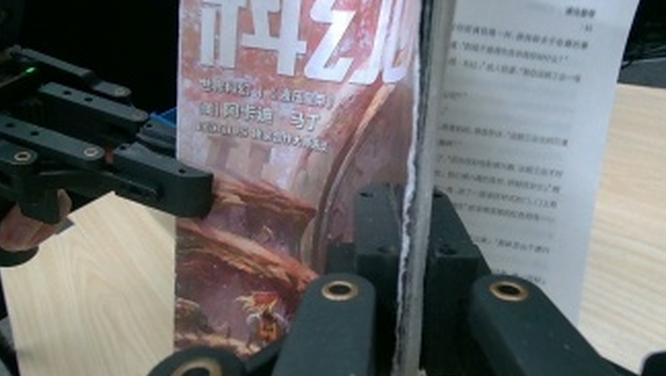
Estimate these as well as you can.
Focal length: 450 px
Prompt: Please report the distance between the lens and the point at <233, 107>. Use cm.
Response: 18.9cm, roughly.

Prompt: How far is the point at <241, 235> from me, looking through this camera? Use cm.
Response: That's 19.8cm.

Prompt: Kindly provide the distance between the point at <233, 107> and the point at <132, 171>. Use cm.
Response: Best guess: 4.8cm.

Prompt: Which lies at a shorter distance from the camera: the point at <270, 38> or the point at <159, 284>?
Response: Pretty sure it's the point at <270, 38>.

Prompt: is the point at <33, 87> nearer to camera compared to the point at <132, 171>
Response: no

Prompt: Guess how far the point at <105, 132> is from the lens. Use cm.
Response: The depth is 21.8cm.

